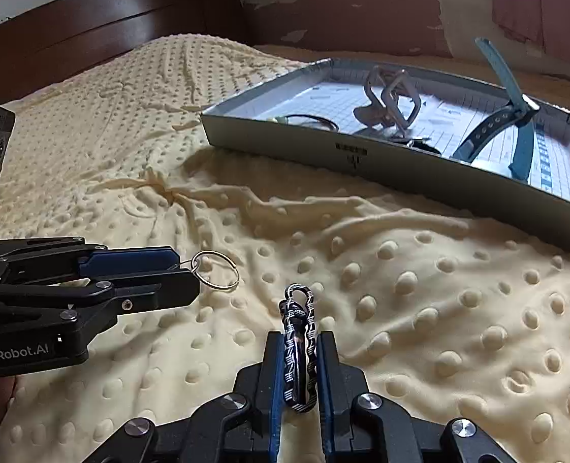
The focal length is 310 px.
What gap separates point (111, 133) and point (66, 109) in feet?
0.58

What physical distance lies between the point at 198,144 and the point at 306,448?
314 millimetres

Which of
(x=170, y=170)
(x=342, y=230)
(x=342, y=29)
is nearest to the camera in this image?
(x=342, y=230)

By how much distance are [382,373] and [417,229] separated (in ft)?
0.25

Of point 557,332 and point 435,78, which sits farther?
point 435,78

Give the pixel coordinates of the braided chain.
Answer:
[299, 341]

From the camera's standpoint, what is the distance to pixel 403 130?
256 mm

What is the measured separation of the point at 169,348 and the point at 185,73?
1.822ft

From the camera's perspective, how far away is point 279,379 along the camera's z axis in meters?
0.09

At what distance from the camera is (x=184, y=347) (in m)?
0.13

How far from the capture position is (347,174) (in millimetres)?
213

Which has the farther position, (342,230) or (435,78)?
(435,78)

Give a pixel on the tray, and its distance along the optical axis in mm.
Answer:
(394, 168), 184 mm

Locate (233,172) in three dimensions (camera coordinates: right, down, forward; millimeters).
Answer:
(-42, -49, 254)

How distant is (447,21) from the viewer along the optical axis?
2.640 feet

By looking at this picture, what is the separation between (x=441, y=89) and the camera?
1.085 ft

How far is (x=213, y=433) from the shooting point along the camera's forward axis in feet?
0.20

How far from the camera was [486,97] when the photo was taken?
298 millimetres

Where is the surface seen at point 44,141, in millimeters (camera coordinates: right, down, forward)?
(-408, -165, 402)
